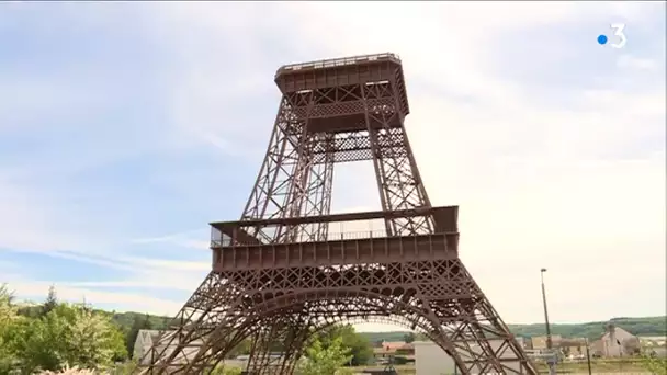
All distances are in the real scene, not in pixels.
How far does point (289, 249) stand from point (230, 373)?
85.0 feet

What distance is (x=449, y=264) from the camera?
25031 mm

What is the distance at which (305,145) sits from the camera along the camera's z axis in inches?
1310

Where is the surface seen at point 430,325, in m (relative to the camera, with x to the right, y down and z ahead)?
(4.73, 6.71, 24.17)

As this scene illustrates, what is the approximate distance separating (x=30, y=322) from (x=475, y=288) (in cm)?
4342

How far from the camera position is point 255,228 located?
28703 mm

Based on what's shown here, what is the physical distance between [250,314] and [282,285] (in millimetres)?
2230

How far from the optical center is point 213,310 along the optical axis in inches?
1019

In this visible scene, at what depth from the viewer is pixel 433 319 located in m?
23.0

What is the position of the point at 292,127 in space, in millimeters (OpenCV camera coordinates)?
(-2759, -4010, 33250)

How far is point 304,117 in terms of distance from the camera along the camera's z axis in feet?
108

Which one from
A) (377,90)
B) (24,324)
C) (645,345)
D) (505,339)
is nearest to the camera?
(505,339)

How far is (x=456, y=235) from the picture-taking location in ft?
82.0

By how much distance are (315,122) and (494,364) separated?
739 inches

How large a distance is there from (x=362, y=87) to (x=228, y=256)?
13492mm

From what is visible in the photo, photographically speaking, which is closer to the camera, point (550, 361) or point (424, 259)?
point (424, 259)

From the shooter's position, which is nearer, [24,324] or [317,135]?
[317,135]

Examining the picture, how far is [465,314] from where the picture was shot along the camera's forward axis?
23.6 metres

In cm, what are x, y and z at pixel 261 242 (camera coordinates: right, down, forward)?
(-411, 317, 2838)

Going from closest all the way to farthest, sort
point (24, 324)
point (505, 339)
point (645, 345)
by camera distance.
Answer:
point (505, 339), point (24, 324), point (645, 345)

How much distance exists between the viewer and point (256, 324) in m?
28.5

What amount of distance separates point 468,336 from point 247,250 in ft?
40.7

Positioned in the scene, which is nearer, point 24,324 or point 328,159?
point 328,159
